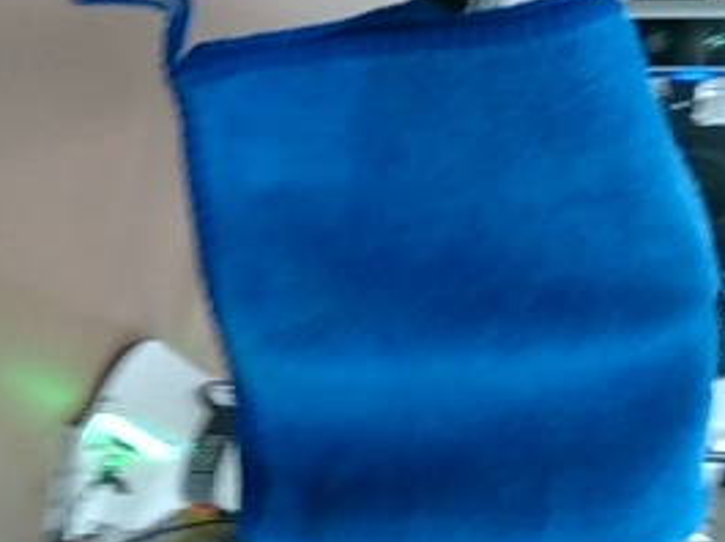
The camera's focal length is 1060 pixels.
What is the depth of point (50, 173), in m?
0.839
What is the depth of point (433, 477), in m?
0.221
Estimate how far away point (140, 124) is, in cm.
94.4
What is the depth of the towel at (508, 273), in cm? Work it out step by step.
True size ≈ 10.4 cm
Edges: (200, 270), (717, 276)
Apparent size = √((717 − 200)² + (276 − 270)²) = 517 px
Distance from the camera = focal length × true size / apparent size = 1060 × 10.4 / 517 = 21.3 cm
